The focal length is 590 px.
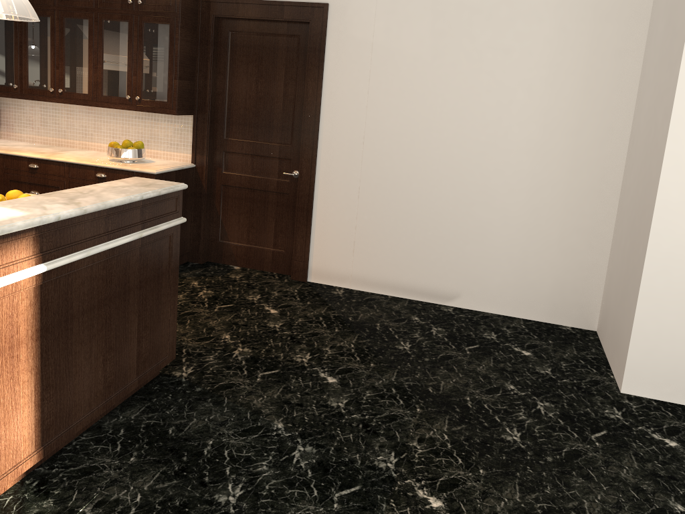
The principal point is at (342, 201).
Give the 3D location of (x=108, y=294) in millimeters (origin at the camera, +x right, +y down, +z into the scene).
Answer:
(-1056, 419, 2661)

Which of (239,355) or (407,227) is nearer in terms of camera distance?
(239,355)

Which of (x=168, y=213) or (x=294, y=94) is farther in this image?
(x=294, y=94)

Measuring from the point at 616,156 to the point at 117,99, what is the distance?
404 cm

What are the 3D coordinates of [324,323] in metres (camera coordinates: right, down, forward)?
(-0.13, 0.88, 4.25)

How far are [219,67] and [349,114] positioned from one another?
1.26m

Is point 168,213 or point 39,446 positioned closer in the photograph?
point 39,446

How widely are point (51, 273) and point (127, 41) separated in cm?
318

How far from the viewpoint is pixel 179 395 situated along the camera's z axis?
3120 mm

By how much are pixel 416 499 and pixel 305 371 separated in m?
1.18

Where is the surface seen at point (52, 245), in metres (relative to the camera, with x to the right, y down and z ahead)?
(-1.12, 0.17, 2.28)

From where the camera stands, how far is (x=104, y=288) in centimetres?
263

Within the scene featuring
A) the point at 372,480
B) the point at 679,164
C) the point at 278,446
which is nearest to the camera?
the point at 372,480

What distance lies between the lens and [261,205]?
5.27m

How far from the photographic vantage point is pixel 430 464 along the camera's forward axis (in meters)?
2.71

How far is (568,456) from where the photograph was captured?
287 cm

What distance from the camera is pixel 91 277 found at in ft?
8.32

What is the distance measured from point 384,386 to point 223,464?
3.69 ft

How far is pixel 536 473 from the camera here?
8.90ft

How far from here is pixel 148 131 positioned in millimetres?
5349

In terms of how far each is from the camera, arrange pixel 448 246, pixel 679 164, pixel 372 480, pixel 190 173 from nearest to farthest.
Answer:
pixel 372 480 → pixel 679 164 → pixel 448 246 → pixel 190 173

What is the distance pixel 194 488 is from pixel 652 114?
3343 millimetres

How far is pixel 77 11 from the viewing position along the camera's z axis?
5022mm
